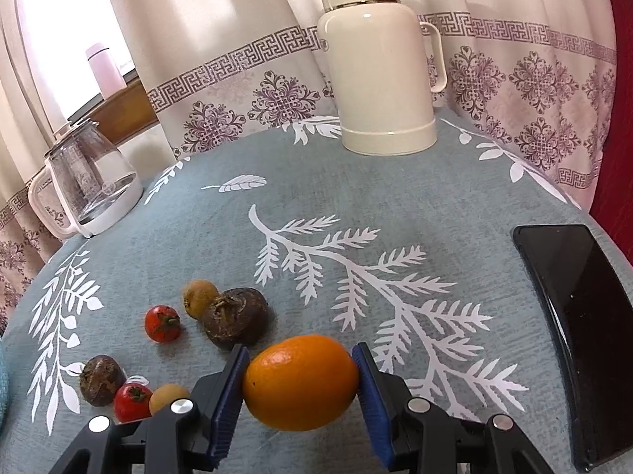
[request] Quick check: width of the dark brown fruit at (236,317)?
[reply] Around 40mm, I'd say.
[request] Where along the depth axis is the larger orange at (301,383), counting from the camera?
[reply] 93mm from the camera.
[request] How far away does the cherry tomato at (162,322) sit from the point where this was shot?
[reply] I'd estimate 179mm.
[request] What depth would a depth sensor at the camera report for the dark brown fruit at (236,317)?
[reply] 160mm or so.
